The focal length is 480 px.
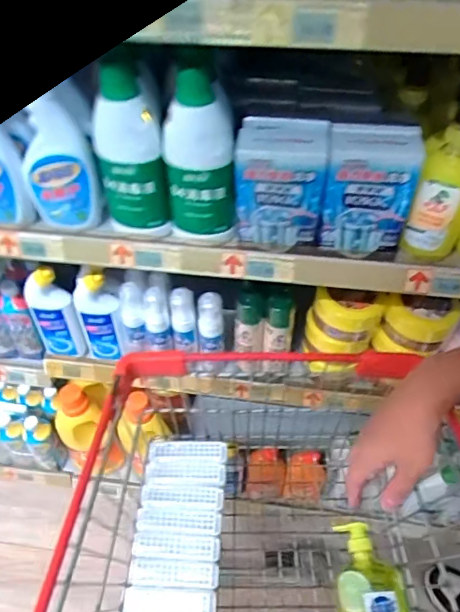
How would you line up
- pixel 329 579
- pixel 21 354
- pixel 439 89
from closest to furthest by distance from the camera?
1. pixel 439 89
2. pixel 329 579
3. pixel 21 354

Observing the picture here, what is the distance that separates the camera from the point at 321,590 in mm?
712

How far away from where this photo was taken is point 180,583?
0.640 meters

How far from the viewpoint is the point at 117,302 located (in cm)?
84.8

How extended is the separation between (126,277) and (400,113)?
1.629 feet

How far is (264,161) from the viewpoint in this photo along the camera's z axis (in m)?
0.555

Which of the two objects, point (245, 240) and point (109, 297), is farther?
point (109, 297)

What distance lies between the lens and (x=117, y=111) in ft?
1.822

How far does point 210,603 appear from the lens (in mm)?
628

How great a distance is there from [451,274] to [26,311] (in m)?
0.742

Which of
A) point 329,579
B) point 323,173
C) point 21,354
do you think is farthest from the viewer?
point 21,354

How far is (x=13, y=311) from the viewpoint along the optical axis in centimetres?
91.6

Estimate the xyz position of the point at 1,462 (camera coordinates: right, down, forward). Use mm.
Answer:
(-555, 381, 1165)

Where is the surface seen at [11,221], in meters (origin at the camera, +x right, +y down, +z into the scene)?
(-0.323, -0.125, 0.709)

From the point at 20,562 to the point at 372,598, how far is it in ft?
3.025

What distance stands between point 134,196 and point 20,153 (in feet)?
0.561

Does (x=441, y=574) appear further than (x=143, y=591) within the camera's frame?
Yes

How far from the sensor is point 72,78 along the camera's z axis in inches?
24.37

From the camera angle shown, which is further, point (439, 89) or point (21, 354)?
point (21, 354)

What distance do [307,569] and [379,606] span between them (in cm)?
12.4

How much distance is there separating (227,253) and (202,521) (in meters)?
0.384

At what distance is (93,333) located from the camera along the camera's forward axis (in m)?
0.895

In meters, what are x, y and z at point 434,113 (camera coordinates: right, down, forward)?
(0.278, -0.261, 0.651)
